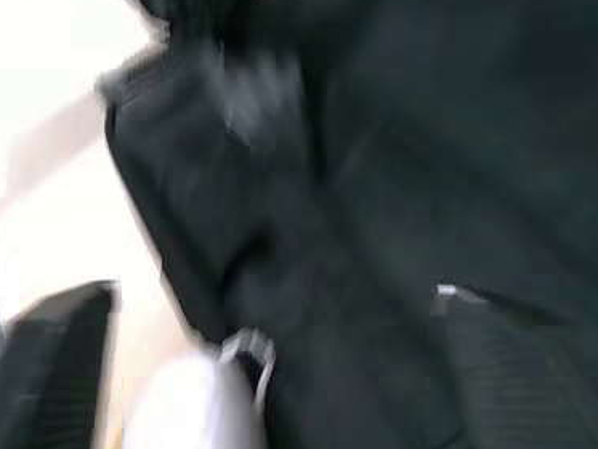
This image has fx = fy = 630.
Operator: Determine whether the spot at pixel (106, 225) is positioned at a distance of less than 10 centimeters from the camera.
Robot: No.
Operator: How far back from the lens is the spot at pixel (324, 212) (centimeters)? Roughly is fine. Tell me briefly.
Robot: The spot at pixel (324, 212) sits 24 centimeters from the camera.
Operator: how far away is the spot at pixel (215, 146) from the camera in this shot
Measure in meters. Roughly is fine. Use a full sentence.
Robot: The camera sees the spot at pixel (215, 146) at a depth of 0.26 meters.
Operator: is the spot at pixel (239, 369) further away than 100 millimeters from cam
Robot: Yes.
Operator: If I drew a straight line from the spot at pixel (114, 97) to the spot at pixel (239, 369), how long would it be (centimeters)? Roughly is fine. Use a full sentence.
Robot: The Euclidean distance from the spot at pixel (114, 97) to the spot at pixel (239, 369) measures 16 centimeters.
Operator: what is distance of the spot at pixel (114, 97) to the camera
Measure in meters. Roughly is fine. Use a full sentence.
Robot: The spot at pixel (114, 97) appears at a camera distance of 0.29 meters.
